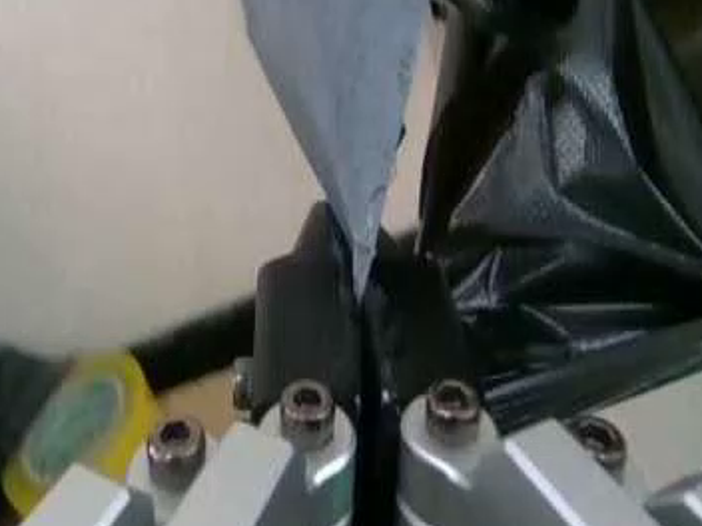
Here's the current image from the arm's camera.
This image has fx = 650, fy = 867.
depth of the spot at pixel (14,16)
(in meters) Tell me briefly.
0.482 m from the camera.
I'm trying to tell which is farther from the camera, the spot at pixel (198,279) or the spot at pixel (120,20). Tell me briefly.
the spot at pixel (198,279)
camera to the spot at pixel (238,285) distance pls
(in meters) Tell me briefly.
Looks like 0.630 m.
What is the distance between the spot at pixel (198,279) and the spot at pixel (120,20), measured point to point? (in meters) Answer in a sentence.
I'd say 0.201 m.
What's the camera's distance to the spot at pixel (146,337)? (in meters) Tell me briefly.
Looks like 0.634 m.
